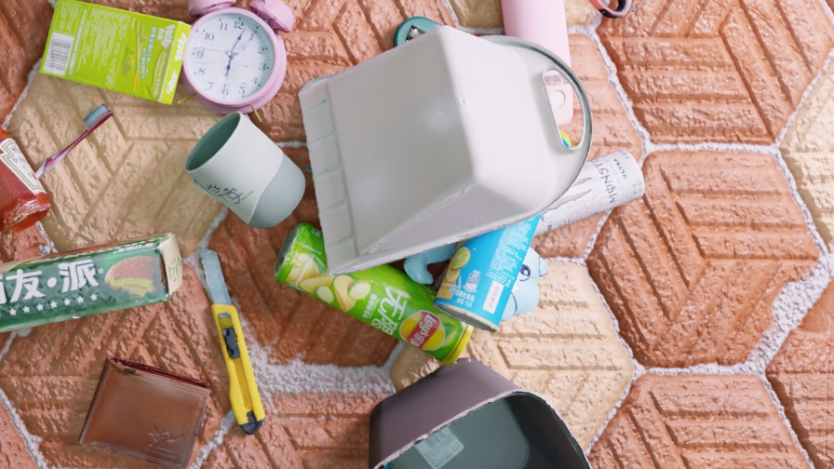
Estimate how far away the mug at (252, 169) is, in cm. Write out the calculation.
Edge pixels: (204, 134), (287, 217)
Actual size across the line of sight ≈ 12.4 cm
Size in pixels = √((287 − 204)² + (217 − 134)²) = 117 px
Focal length ≈ 850 px
Distance = focal length × actual size / size in pixels = 850 × 12.4 / 117 = 90.1 cm
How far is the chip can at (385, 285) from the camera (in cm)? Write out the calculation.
Edge pixels: (281, 247), (468, 342)
Actual size across the line of sight ≈ 22.6 cm
Size in pixels = √((468 − 281)² + (342 − 247)²) = 210 px
Distance = focal length × actual size / size in pixels = 850 × 22.6 / 210 = 91.5 cm
